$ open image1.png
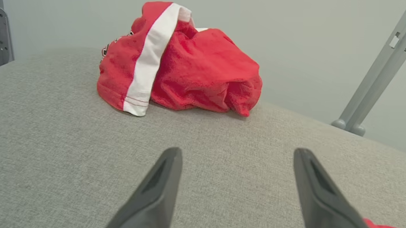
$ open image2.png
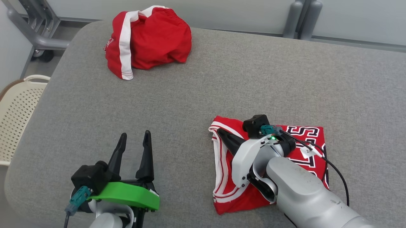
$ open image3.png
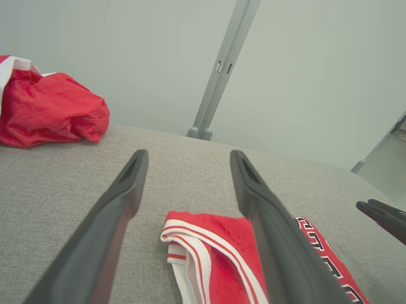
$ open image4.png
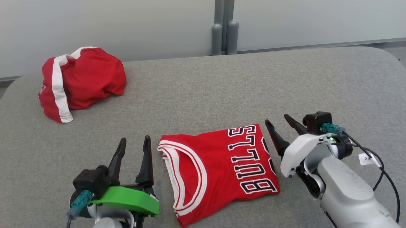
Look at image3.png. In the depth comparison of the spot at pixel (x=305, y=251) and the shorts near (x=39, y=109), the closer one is the spot at pixel (x=305, y=251).
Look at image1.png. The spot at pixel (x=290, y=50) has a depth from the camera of 70.8 cm.
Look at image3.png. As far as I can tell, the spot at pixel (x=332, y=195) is 45.3 cm from the camera.
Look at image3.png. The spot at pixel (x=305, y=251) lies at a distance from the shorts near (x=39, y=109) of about 31.7 cm.
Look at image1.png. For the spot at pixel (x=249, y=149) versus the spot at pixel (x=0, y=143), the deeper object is the spot at pixel (x=249, y=149).
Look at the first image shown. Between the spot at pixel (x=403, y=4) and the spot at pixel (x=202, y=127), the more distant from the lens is the spot at pixel (x=403, y=4).
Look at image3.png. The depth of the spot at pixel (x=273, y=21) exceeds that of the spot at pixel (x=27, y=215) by 44.5 cm.
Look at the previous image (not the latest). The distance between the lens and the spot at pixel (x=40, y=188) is 21.8 cm.
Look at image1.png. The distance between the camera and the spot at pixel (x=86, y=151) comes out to 26.2 cm.
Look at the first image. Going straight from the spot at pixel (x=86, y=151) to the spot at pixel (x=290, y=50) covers 58.5 cm.
